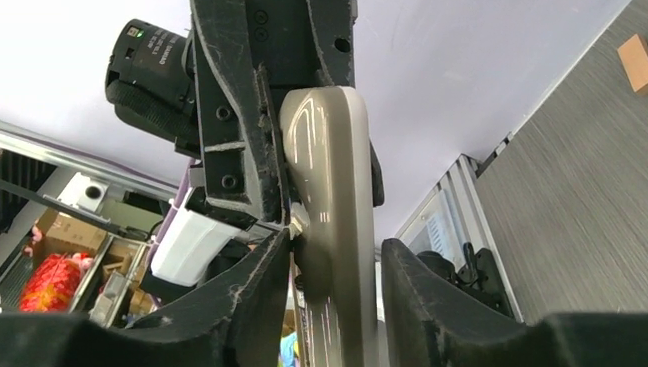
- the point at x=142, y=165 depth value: 0.789 metres
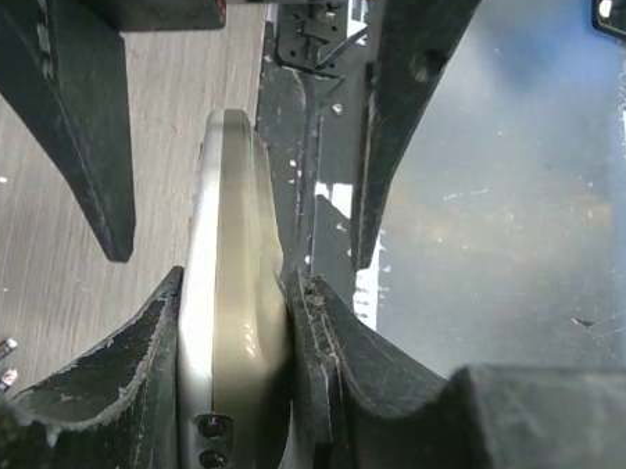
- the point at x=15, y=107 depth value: 0.149 metres
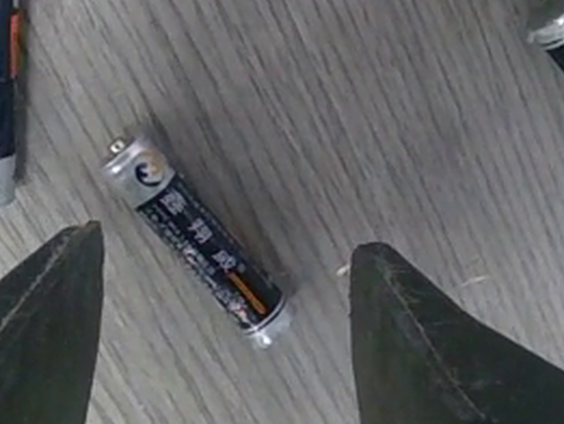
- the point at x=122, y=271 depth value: 0.167 metres
